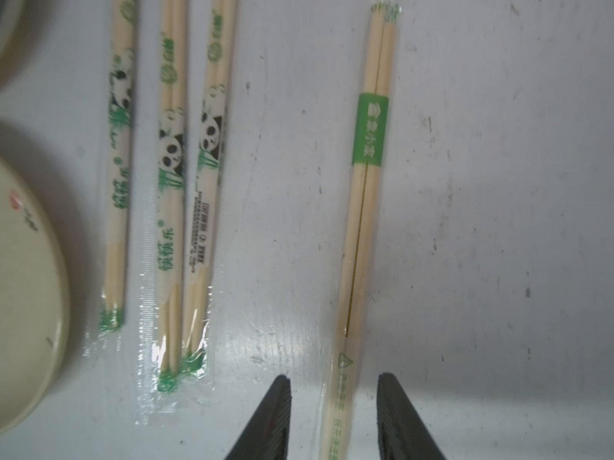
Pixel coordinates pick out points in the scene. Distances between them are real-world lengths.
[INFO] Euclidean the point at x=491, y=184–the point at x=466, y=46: 5.5 cm.
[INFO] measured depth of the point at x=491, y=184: 10.4 cm.
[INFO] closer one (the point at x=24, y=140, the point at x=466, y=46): The point at x=466, y=46.
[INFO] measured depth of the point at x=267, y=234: 12.4 cm.
